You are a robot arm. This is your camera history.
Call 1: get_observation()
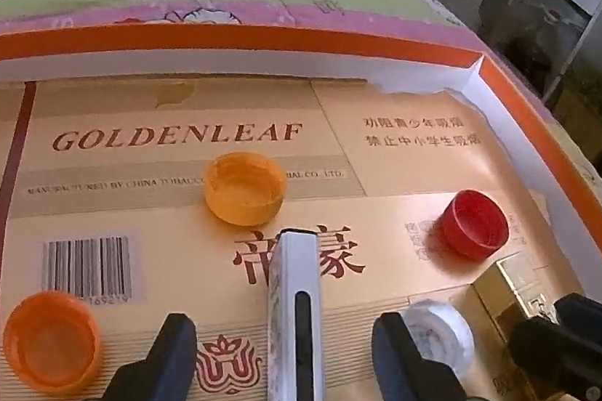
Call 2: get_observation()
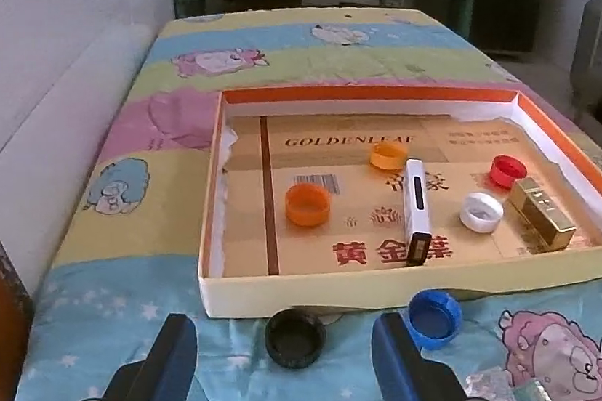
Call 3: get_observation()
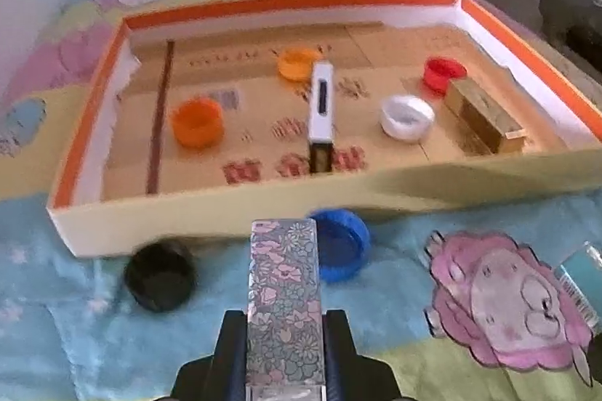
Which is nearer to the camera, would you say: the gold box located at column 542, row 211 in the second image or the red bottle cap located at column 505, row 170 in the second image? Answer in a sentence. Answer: The gold box is closer.
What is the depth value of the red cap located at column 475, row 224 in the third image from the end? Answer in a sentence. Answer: It's 0.185 m away.
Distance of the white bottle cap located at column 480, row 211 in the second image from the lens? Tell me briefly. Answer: Somewhere near 0.299 m.
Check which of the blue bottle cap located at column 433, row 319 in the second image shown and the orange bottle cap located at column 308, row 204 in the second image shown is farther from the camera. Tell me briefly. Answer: The orange bottle cap, I'd say.
